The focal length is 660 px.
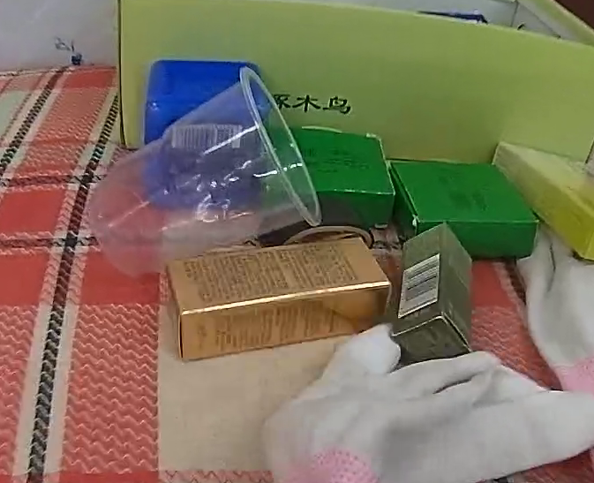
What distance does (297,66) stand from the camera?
33.2 centimetres

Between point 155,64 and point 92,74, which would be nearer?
point 155,64

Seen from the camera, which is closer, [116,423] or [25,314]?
[116,423]

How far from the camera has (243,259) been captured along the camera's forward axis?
0.250m

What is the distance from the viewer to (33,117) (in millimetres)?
377

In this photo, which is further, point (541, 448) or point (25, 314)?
point (25, 314)

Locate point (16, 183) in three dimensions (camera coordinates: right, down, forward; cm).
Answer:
(-14.5, -3.4, 31.8)

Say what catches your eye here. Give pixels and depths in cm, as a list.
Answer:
- blue box (196, 94): 28.7 cm

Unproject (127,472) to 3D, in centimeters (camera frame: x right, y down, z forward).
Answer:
(-5.6, 7.2, 19.6)

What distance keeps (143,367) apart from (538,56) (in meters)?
0.261

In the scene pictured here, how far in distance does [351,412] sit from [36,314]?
5.57 inches

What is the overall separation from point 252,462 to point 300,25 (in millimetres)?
213

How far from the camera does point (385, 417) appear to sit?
174 mm

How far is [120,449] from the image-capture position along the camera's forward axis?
8.01 inches

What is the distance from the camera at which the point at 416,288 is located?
246mm

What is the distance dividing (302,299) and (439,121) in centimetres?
16.9

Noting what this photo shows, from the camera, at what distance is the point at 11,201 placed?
0.305 meters

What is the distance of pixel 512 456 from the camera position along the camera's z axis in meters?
0.186
